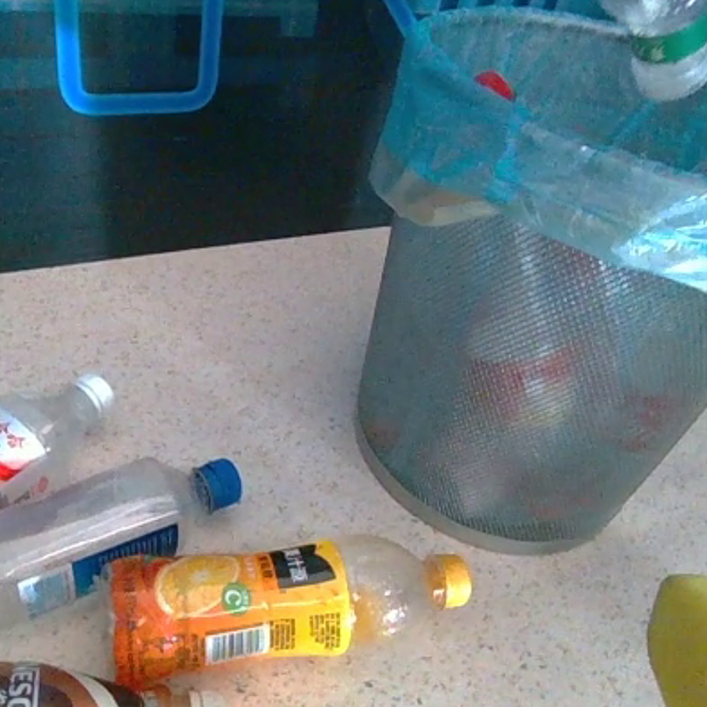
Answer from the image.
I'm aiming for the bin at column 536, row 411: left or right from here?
right
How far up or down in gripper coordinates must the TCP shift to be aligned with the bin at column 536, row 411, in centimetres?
down by 12.9
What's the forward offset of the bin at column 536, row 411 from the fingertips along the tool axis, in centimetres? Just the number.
26.1
